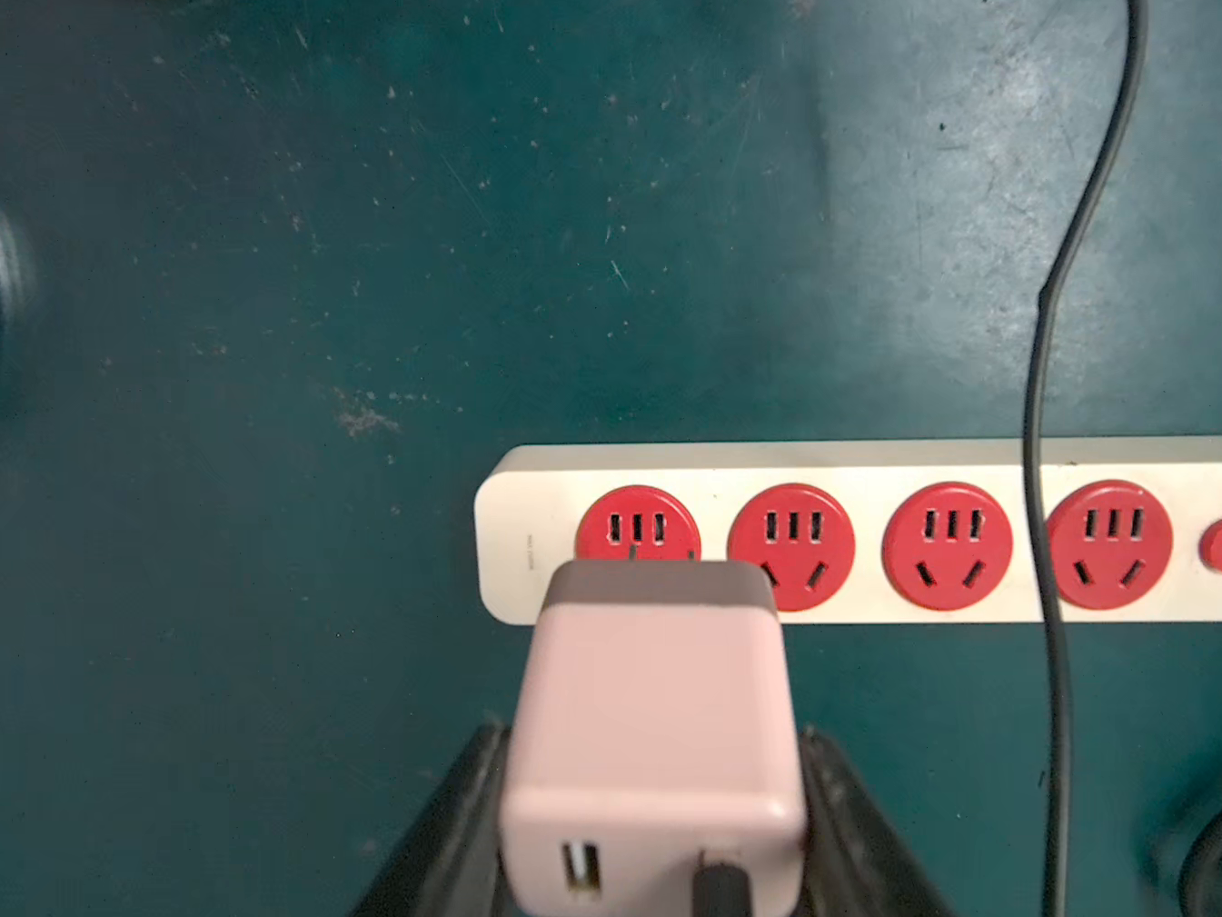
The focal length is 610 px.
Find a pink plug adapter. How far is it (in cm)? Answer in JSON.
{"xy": [656, 782], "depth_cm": 7.8}
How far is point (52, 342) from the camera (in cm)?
20.2
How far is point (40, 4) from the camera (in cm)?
18.3
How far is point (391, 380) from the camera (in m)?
0.201
